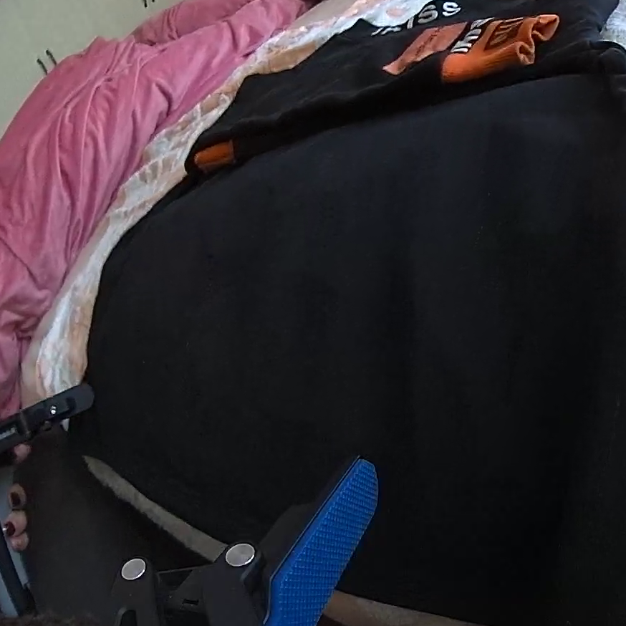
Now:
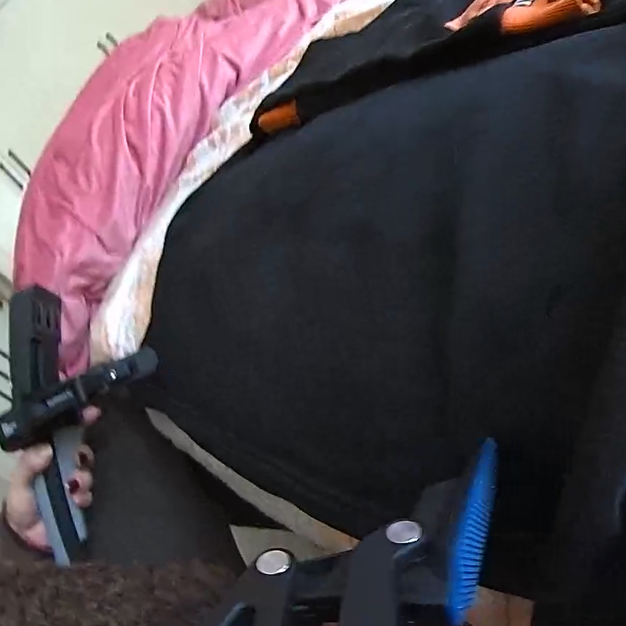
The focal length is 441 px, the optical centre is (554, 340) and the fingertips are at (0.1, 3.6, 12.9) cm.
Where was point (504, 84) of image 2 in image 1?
[447, 134]
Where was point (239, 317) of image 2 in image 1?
[183, 363]
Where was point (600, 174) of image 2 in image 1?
[550, 231]
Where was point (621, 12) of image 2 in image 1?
[557, 63]
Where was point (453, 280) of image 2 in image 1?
[410, 330]
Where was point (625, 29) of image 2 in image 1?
[561, 81]
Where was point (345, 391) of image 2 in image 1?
[303, 440]
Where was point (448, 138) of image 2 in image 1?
[393, 188]
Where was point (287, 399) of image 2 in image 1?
[240, 447]
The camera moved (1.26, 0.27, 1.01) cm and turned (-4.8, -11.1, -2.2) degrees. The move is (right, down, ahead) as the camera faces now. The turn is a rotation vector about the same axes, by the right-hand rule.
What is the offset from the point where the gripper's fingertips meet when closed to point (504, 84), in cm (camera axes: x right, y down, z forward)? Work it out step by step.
In image 1: (447, 134)
Lens distortion: too large to triangulate
Depth ≈ 17.8 cm
Right of the camera ≈ -2.3 cm
Down from the camera ≈ -11.8 cm
From the fingertips = (right, down, depth) − fingertips = (-2.3, -11.8, 17.8) − (0.1, 3.6, 12.9) = (-2.4, -15.4, 4.9) cm
Between the fingers? no
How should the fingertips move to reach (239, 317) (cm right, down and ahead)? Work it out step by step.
In image 1: (183, 363)
Lens distortion: too large to triangulate
Depth ≈ 18.9 cm
Right of the camera ≈ -16.6 cm
Down from the camera ≈ -1.2 cm
From the fingertips = (right, down, depth) − fingertips = (-16.6, -1.2, 18.9) − (0.1, 3.6, 12.9) = (-16.7, -4.8, 6.0) cm
Between the fingers? no
